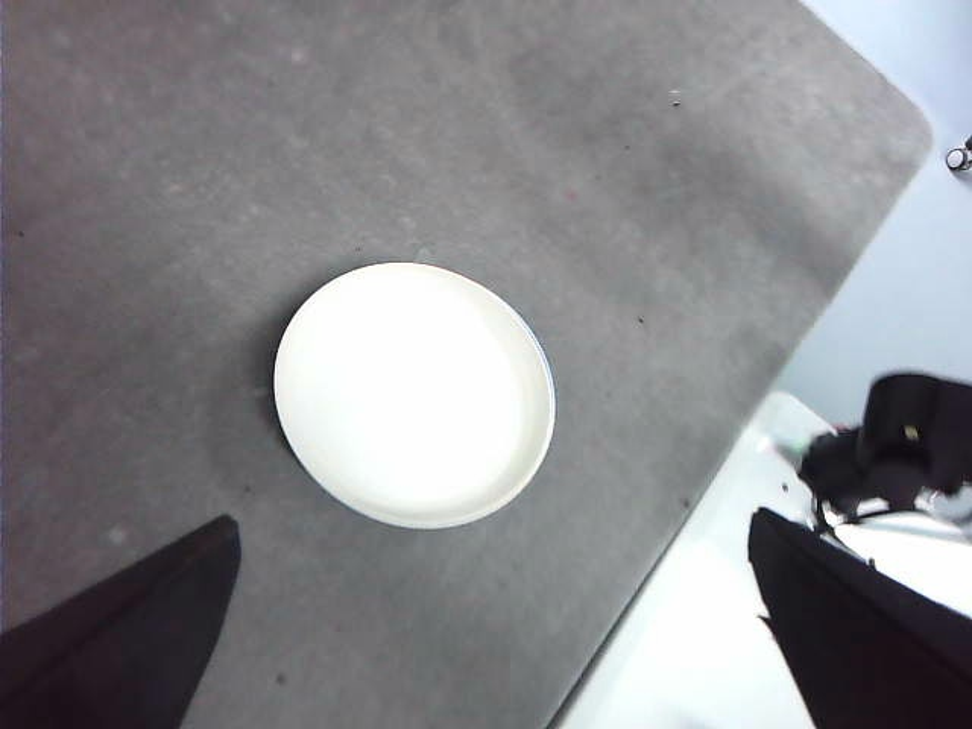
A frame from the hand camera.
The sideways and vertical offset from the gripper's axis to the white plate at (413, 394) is 2 inches left and 5 inches down.
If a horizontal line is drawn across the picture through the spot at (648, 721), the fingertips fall above it.
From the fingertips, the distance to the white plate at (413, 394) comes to 16 inches.
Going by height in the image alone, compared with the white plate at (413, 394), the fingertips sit lower.
